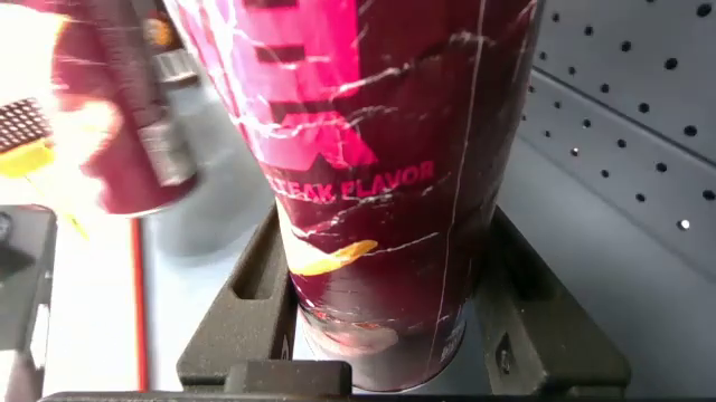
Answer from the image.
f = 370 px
is pixel (x=175, y=44) closer than 800 mm to the camera
Return a boolean. true
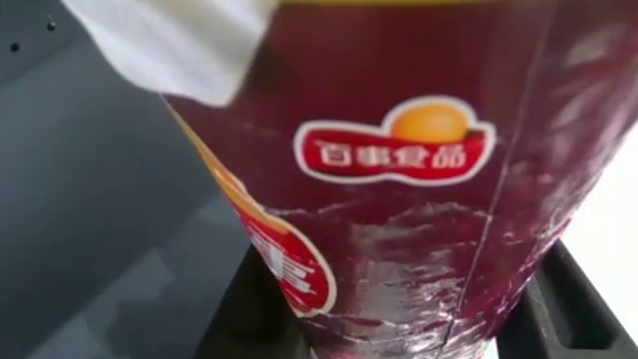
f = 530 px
is pixel (x=183, y=180) closer than 100 mm to the camera
Return a boolean. false
